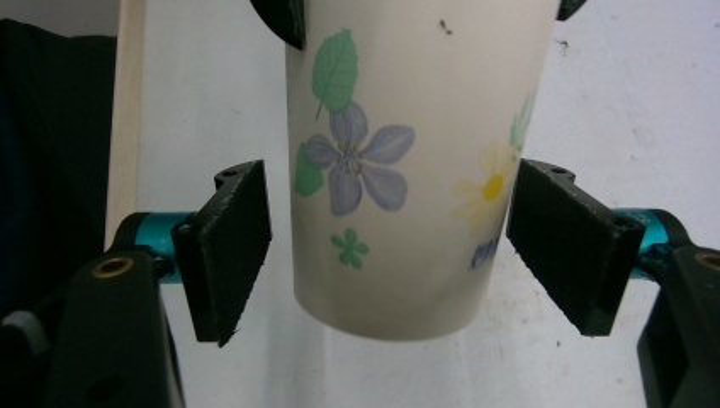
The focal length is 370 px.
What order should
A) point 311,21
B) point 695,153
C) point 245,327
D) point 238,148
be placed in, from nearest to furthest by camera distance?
point 311,21 < point 245,327 < point 238,148 < point 695,153

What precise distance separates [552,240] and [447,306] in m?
0.03

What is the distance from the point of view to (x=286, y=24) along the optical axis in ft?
0.20

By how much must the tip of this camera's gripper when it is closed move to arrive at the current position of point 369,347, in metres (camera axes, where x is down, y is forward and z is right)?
(0.059, 0.056, -0.004)

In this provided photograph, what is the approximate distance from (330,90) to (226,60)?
6.23 inches

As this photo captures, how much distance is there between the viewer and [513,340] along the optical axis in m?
0.18

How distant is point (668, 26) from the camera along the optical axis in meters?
0.28

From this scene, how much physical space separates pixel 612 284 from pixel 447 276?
0.099 feet

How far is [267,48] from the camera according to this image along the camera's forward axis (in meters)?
0.20

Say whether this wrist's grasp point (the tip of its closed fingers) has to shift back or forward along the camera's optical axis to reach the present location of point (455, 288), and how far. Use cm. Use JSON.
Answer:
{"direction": "back", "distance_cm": 3.8}

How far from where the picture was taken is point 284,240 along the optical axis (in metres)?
0.17

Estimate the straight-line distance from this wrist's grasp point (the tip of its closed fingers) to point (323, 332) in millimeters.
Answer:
79

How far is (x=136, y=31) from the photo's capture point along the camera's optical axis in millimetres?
190

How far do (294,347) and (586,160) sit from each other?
20.1 cm

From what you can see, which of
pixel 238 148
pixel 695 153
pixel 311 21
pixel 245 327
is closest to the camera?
pixel 311 21

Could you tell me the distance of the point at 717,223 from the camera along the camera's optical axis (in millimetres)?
234

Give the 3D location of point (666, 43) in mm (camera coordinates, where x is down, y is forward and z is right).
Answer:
(-120, 274, 229)

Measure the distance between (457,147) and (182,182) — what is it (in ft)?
0.48

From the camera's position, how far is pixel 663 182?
234 millimetres

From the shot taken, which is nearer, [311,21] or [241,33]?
[311,21]

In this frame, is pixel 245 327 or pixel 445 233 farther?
pixel 245 327

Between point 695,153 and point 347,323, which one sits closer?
point 347,323

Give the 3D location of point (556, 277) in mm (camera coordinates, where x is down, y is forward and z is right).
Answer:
(16, 79, 42)

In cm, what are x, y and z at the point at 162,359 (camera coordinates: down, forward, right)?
(2.1, 5.0, -2.7)

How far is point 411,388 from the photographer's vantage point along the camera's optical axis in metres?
0.17

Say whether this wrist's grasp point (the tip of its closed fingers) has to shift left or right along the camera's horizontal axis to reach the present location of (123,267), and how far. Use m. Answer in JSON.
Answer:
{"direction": "left", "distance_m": 0.052}

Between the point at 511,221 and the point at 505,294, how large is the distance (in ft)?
0.36
